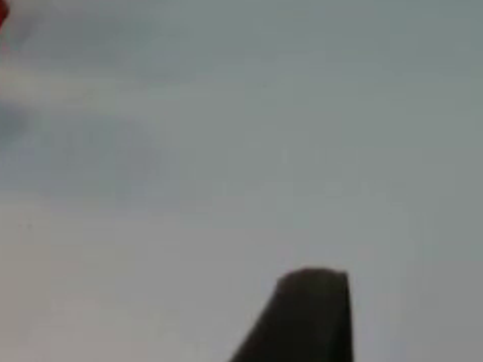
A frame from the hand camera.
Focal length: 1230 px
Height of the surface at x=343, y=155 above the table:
0.000 m.
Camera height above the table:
0.391 m.
